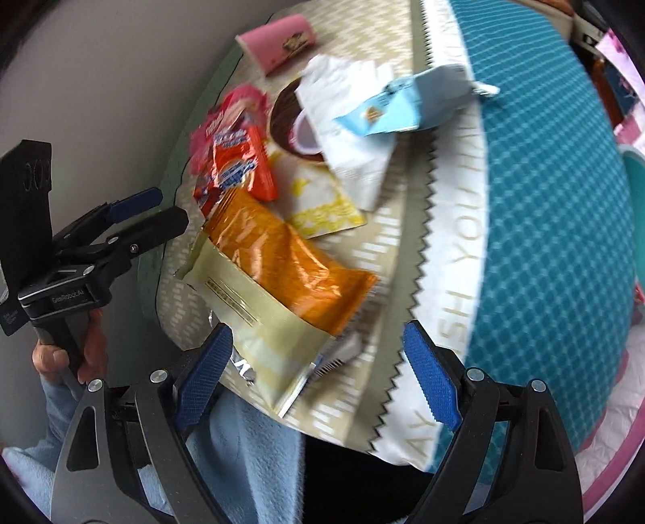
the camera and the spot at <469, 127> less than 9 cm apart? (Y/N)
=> N
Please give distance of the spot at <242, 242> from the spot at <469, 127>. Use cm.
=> around 19.4 cm
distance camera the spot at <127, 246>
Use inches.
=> around 4.0 in
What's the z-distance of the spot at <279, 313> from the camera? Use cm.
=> around 14.0 cm
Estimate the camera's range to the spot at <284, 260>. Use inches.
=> around 5.8 in
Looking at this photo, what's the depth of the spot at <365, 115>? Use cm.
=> around 14.2 cm
